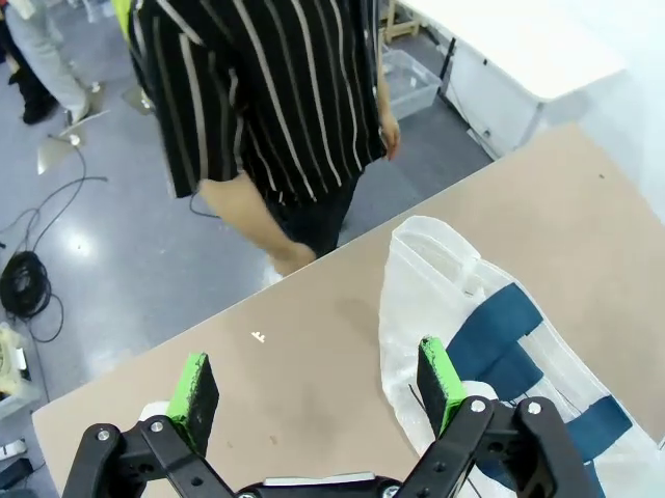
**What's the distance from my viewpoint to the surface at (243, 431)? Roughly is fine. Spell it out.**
Forty-four centimetres

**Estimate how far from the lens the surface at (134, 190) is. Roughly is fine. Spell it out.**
One hundred sixty-eight centimetres

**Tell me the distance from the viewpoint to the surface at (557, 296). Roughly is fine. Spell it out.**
Fifty centimetres

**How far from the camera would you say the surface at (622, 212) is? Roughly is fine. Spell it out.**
Fifty-six centimetres

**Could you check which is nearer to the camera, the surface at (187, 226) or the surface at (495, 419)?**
The surface at (495, 419)

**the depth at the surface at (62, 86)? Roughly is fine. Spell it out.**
One hundred seventy-two centimetres

